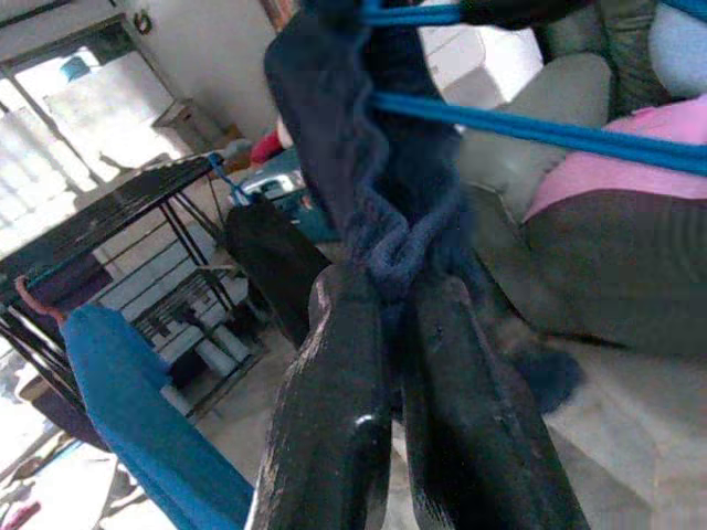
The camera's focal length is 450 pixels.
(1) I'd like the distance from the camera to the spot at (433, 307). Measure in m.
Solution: ~0.074 m.
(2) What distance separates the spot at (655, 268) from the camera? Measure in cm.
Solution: ~73.9 cm.
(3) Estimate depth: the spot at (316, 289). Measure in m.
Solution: ~0.085 m.
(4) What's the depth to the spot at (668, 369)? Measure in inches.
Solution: ~35.6 in.
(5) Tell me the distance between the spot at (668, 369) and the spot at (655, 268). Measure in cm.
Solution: ~30.0 cm.
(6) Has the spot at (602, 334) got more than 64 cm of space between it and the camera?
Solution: Yes.
